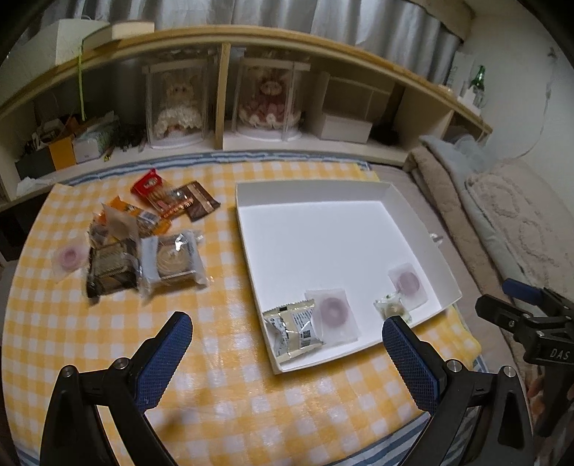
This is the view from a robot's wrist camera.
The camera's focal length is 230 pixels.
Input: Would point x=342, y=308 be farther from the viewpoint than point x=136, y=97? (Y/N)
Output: N
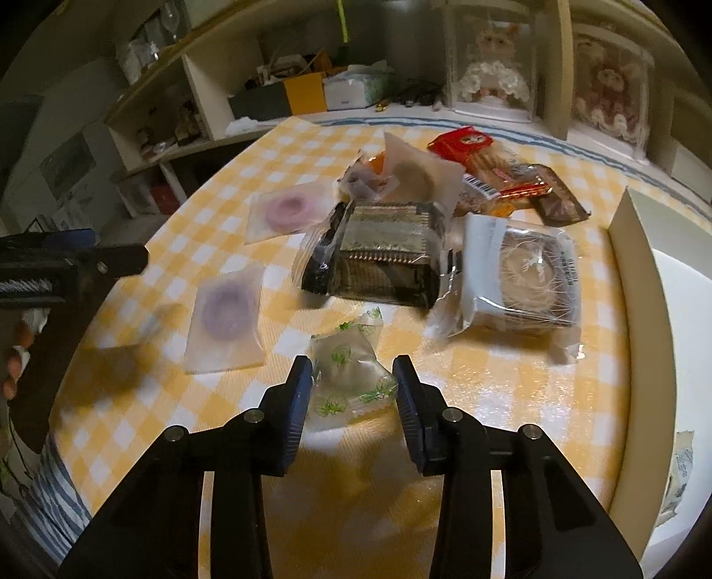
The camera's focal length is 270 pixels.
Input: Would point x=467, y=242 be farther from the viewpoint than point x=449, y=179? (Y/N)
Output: N
